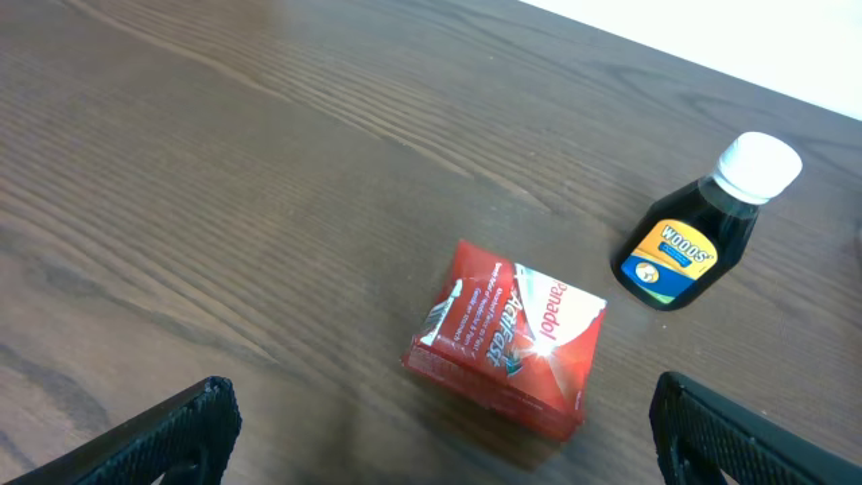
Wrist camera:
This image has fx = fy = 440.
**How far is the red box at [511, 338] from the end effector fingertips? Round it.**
approx. 12 centimeters

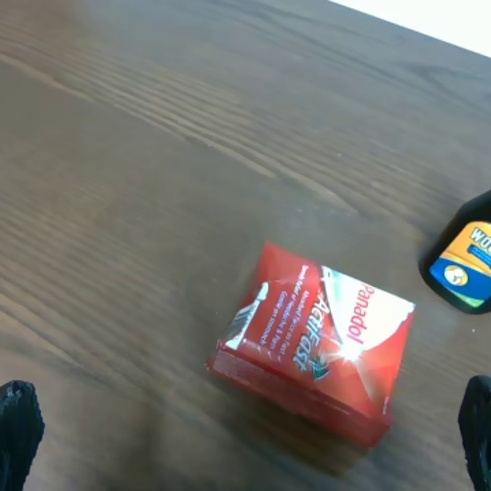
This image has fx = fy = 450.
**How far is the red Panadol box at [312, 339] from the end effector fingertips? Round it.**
approx. 12 centimeters

